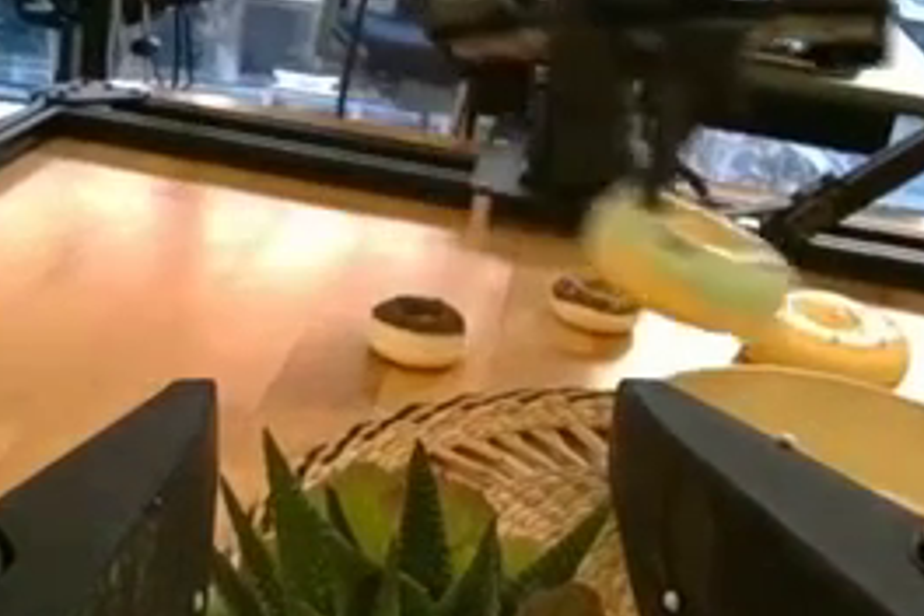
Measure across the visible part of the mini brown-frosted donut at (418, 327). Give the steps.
Physical size ≈ 4.6 cm
Edge pixels: (369, 332), (463, 332)
Apparent size = 463 − 369 = 94 px
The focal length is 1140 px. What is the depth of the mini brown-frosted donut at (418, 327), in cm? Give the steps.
Distance from the camera = focal length × physical size ÷ apparent size = 1140 × 4.6 ÷ 94 = 55.8 cm
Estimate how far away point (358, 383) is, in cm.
52.1
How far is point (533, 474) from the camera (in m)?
0.45
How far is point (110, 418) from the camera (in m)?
0.47
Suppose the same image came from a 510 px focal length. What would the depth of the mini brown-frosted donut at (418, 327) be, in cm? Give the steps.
Distance from the camera = focal length × physical size ÷ apparent size = 510 × 4.6 ÷ 94 = 25.0 cm
